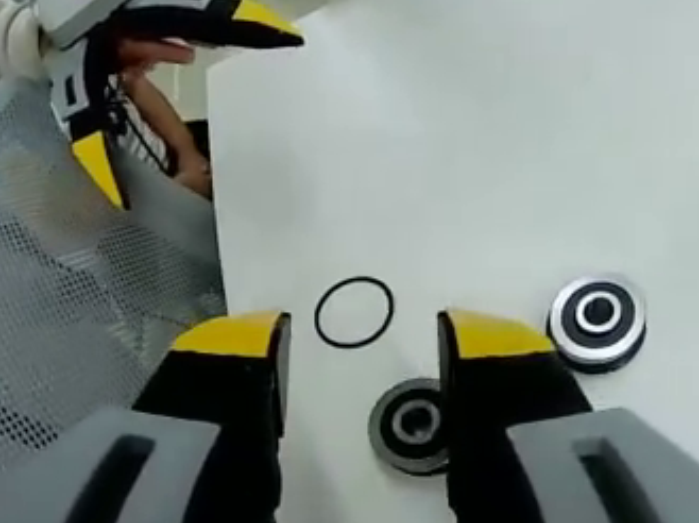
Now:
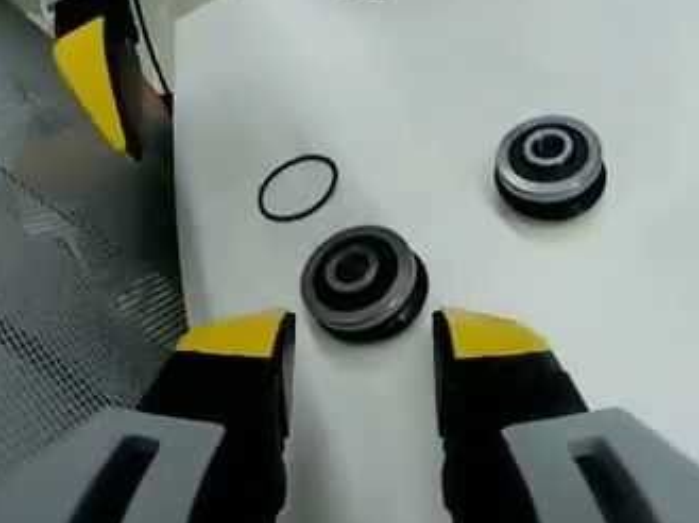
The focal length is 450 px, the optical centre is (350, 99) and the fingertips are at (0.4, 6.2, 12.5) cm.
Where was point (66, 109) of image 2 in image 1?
[89, 186]
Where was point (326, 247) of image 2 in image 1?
[391, 395]
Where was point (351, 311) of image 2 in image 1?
[416, 458]
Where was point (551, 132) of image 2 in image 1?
[597, 296]
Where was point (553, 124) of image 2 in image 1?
[604, 283]
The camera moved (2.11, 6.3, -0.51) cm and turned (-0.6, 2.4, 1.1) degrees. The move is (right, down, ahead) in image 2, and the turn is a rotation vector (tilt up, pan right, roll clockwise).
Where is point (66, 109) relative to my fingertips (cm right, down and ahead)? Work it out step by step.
Match in image 1: (89, 186)
Lens distortion: too large to triangulate
Depth ≈ 26.2 cm
Right of the camera ≈ -19.2 cm
Down from the camera ≈ 0.7 cm
Offset = (right, down, depth) - fingertips = (-19.2, 0.7, 26.2) - (0.4, 6.2, 12.5) = (-19.6, -5.5, 13.7) cm
Is that point where the fingertips would close? no
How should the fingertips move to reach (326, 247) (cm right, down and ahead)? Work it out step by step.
Match in image 1: (391, 395)
Lens distortion: too large to triangulate
Depth ≈ 15.9 cm
Right of the camera ≈ -0.9 cm
Down from the camera ≈ 5.4 cm
Offset = (right, down, depth) - fingertips = (-0.9, 5.4, 15.9) - (0.4, 6.2, 12.5) = (-1.3, -0.8, 3.4) cm
Is that point where the fingertips would close? no
